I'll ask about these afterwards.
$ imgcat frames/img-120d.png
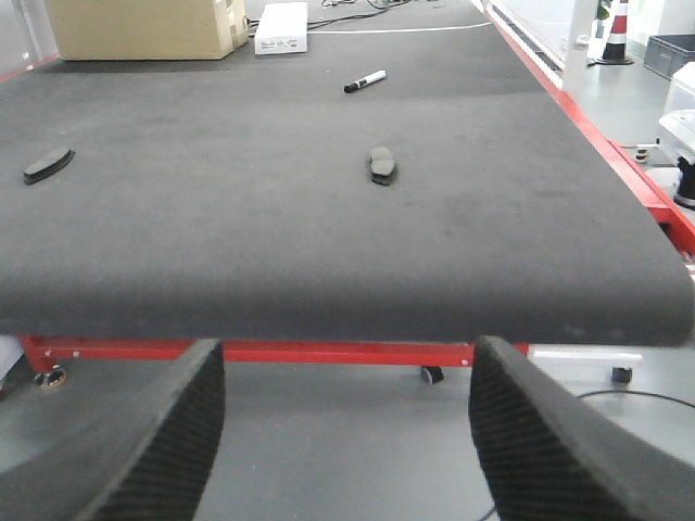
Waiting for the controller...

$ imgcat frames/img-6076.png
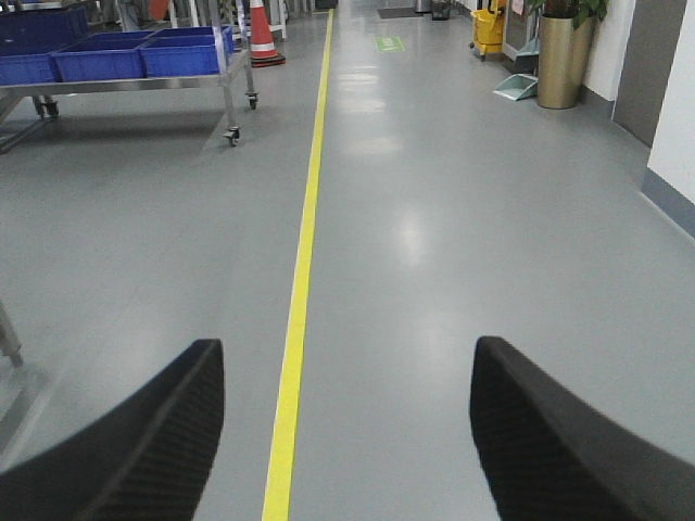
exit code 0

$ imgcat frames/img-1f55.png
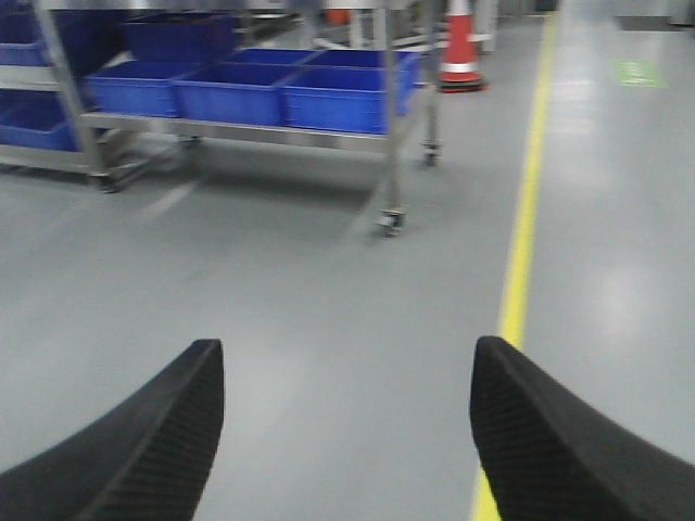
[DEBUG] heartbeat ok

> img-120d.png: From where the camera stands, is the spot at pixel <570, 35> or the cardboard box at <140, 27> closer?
spot at pixel <570, 35>
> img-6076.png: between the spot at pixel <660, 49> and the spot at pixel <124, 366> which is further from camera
spot at pixel <660, 49>
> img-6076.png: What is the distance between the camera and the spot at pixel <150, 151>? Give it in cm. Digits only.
311
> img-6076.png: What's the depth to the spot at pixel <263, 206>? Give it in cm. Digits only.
241
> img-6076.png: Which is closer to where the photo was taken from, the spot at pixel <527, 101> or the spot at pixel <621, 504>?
spot at pixel <621, 504>
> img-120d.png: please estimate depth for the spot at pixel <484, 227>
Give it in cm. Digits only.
62
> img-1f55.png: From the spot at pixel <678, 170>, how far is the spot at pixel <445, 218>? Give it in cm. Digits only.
129
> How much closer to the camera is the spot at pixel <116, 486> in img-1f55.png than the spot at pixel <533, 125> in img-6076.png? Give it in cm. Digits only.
307
